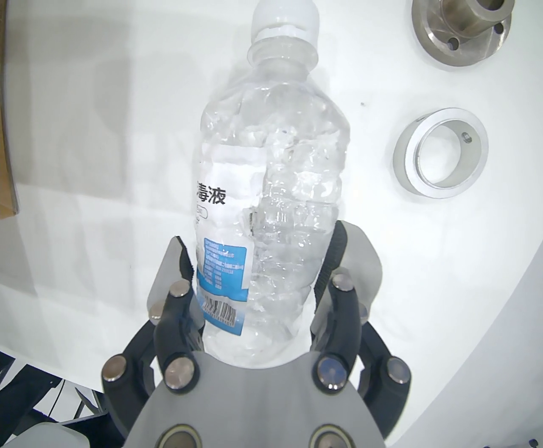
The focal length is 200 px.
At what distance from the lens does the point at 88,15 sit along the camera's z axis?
0.402 feet

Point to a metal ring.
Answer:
(440,153)

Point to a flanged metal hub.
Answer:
[466,30]

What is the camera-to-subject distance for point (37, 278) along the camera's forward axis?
18.6 cm
